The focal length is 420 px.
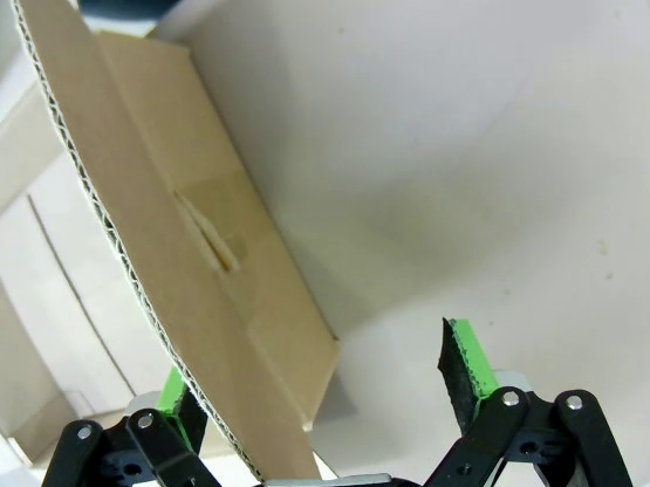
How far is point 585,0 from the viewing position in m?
0.210

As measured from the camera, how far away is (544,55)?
22.9 cm

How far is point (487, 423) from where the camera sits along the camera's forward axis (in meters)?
0.089

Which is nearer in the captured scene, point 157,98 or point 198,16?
point 157,98

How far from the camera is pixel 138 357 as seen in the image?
359 mm

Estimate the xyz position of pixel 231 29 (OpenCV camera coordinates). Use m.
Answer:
(-0.065, -0.150, 0.269)

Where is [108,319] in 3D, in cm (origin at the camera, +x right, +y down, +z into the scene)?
(-20.0, 7.0, 35.5)

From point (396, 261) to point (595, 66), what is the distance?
0.631ft

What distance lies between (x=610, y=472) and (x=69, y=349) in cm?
46.3

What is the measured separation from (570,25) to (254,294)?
0.854 ft

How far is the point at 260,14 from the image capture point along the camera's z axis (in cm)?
26.2

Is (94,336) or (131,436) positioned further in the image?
(94,336)

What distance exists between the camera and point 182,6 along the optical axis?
271 millimetres

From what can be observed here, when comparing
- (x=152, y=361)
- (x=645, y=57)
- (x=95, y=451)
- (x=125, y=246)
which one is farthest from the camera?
(x=152, y=361)

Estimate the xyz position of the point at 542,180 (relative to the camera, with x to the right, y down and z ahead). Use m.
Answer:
(0.142, -0.040, 0.251)

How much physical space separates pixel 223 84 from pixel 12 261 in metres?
0.310

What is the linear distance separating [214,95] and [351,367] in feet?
0.738

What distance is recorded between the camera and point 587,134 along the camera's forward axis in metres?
0.236

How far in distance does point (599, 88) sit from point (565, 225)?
9.5 cm

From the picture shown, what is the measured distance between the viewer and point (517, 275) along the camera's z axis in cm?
27.2

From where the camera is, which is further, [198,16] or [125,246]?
[198,16]

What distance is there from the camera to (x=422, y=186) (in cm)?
27.1

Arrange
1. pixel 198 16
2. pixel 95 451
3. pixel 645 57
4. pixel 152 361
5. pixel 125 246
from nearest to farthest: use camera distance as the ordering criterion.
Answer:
1. pixel 95 451
2. pixel 125 246
3. pixel 645 57
4. pixel 198 16
5. pixel 152 361
